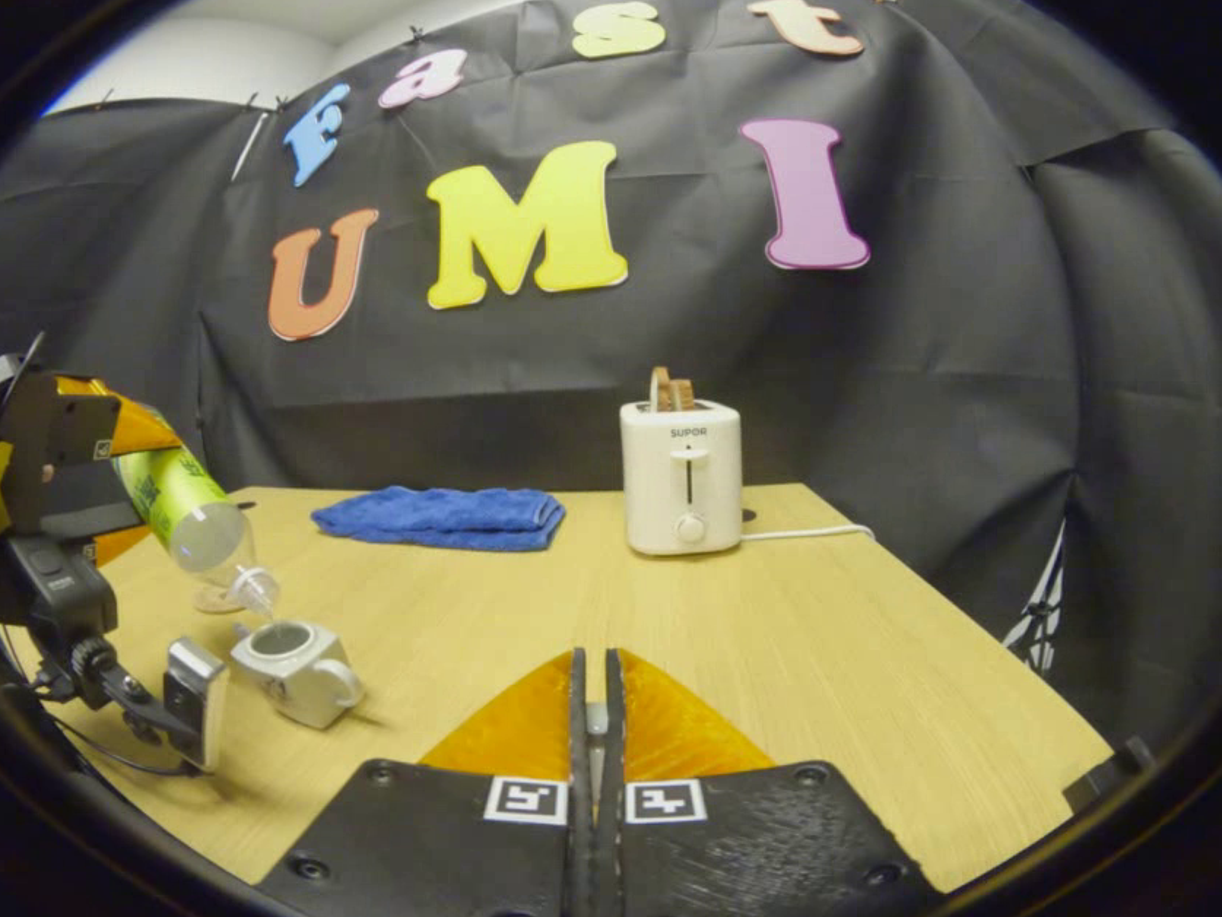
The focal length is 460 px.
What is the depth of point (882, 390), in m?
0.591
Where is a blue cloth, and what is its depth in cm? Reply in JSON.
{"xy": [500, 522], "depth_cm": 55.8}
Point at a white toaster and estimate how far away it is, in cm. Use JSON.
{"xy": [681, 444], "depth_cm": 45.3}
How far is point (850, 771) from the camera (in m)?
0.150
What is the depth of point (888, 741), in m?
0.164
